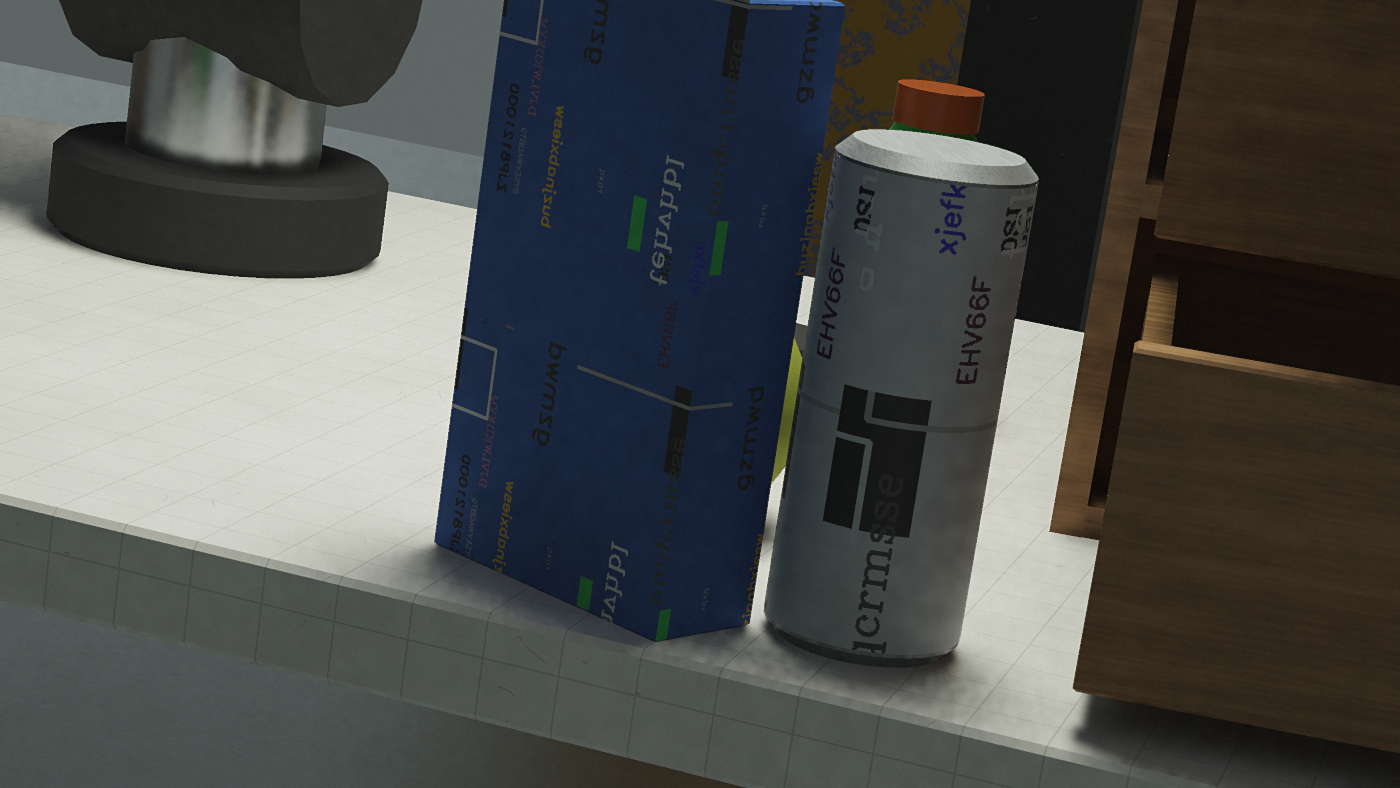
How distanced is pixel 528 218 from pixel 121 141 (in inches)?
16.34

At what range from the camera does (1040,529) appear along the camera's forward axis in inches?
37.96

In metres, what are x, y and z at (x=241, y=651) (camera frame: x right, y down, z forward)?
(-0.123, 0.069, 0.827)

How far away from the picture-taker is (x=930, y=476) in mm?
791

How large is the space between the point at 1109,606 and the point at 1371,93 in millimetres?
161

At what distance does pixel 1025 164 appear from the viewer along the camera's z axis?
0.792m

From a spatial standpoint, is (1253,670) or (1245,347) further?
(1245,347)

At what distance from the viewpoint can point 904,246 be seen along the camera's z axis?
0.777 meters

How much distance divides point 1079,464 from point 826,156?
3222mm

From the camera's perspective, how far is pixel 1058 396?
1154 mm

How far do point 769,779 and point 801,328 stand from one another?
294 mm

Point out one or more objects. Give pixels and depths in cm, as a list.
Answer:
- box (636,300): 79.4 cm

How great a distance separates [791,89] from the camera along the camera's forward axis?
2.558 feet

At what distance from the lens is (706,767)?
2.598ft

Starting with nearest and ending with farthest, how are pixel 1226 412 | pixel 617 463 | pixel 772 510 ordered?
pixel 1226 412 < pixel 617 463 < pixel 772 510

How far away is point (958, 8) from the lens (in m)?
4.069

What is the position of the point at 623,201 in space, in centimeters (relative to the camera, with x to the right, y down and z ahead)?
(-2.0, -4.9, 79.5)

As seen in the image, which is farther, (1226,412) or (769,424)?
(769,424)
